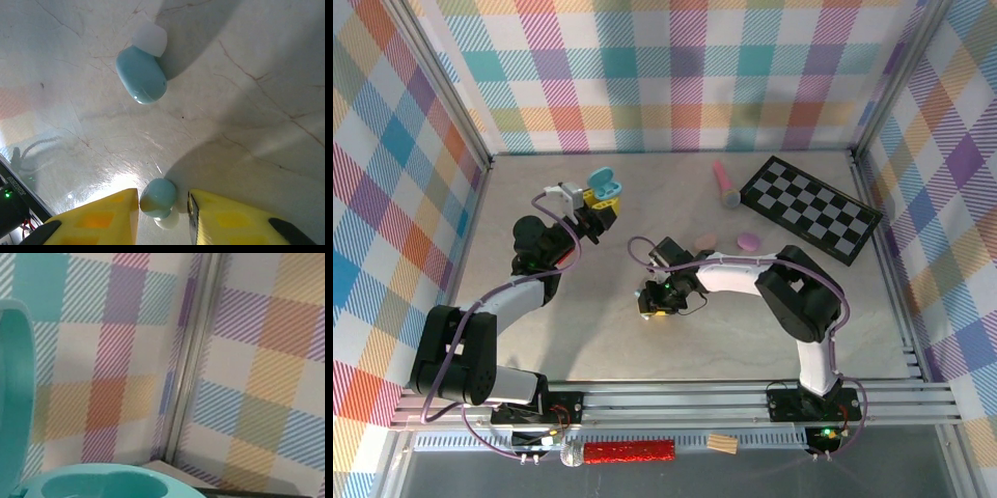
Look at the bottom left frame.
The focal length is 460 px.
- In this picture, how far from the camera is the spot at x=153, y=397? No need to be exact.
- About 88cm from the camera.
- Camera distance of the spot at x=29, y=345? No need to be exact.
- 9cm.
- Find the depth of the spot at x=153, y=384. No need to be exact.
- It's roughly 87cm from the lens.
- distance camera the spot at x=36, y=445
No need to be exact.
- It's roughly 65cm from the lens.
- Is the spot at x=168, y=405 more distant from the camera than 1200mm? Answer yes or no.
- no
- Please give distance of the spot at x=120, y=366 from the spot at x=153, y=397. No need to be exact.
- I get 14cm.
